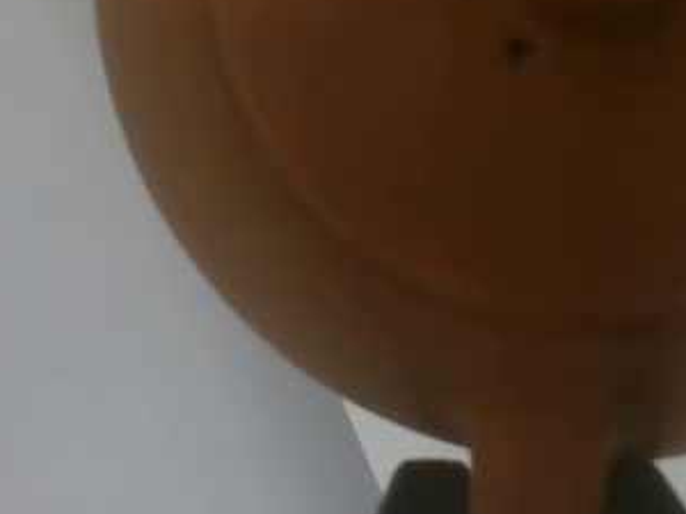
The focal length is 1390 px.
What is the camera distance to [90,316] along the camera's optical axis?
342mm

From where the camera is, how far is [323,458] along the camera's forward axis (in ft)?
1.18

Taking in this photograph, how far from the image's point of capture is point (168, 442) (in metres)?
0.35

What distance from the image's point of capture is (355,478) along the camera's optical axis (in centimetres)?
36.2

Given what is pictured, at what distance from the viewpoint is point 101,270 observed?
0.34 m

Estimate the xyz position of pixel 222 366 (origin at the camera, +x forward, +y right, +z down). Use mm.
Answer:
(349, -29, 27)

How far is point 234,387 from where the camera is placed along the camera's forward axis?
1.153 feet

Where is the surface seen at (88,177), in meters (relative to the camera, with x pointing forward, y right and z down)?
(0.329, -0.058, -0.019)

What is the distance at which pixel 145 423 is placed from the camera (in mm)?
352

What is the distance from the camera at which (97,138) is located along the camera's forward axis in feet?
1.07

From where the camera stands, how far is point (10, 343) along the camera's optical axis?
343mm

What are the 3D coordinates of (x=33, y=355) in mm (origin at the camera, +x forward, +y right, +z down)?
(344, -73, 23)
